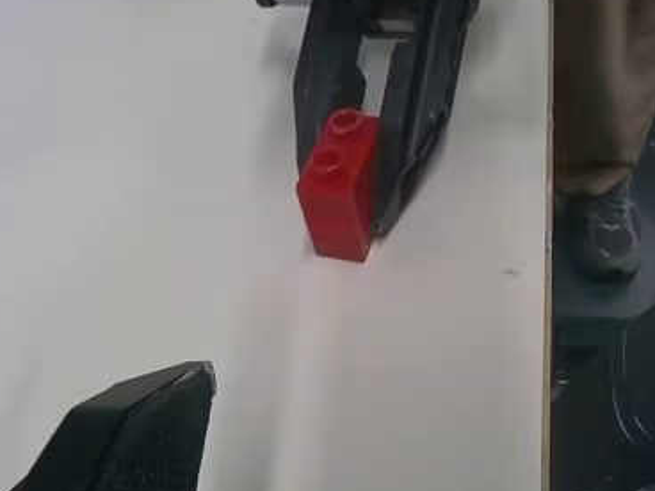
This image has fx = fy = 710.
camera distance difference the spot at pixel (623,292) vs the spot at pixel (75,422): 1.000 metres
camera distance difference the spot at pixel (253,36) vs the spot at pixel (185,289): 0.069 metres
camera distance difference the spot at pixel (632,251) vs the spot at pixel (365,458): 0.895 metres
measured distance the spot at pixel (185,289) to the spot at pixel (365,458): 0.076 metres
